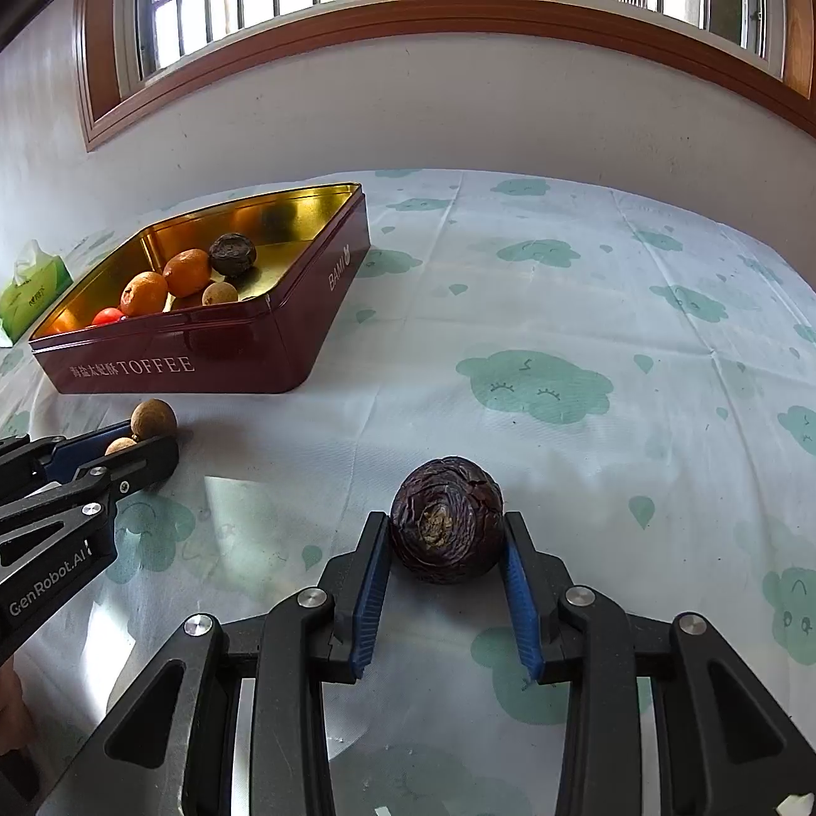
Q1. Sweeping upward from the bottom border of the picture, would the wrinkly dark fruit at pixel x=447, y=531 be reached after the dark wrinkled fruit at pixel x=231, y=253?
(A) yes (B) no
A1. B

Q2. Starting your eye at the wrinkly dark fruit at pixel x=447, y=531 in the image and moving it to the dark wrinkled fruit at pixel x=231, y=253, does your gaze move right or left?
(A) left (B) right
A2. A

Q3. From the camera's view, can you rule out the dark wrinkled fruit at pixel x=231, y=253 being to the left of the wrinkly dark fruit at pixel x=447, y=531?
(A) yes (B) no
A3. B

